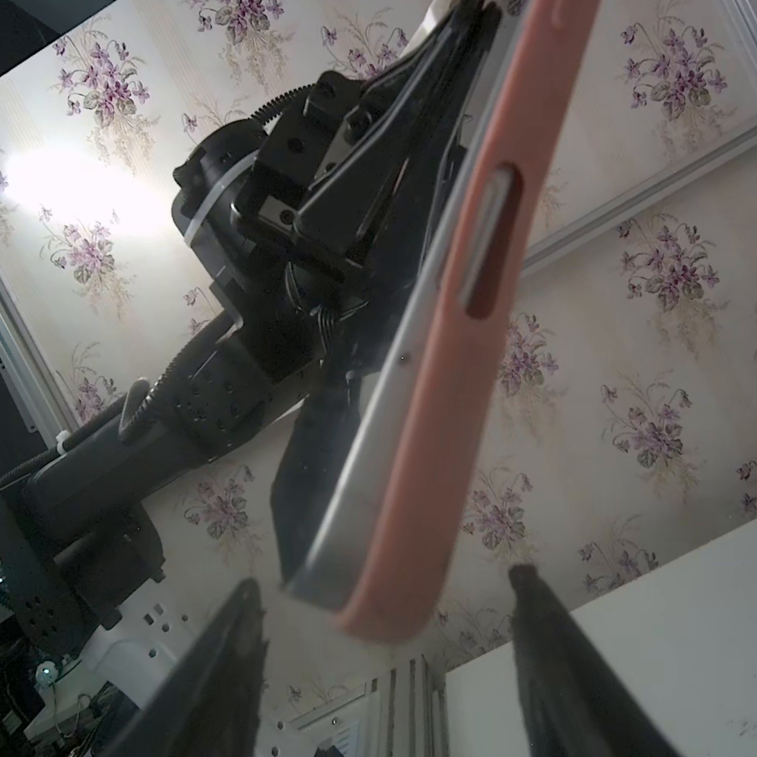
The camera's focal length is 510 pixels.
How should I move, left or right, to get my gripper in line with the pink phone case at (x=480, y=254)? right
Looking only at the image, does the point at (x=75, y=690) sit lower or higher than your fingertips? lower
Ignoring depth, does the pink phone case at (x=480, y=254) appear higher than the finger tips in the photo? yes
